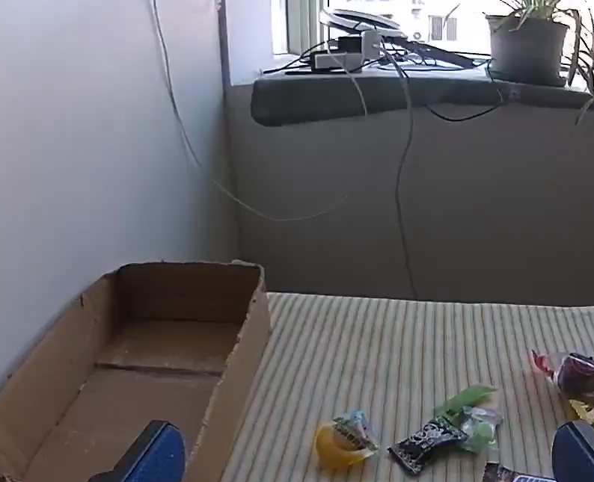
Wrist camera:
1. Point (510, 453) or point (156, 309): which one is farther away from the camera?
point (156, 309)
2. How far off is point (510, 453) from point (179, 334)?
0.309 meters
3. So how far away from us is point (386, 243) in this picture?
0.785 meters
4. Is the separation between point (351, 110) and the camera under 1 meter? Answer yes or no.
yes
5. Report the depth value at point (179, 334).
0.426 meters
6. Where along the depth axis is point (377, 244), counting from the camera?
0.789 meters
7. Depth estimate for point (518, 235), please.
0.723 meters
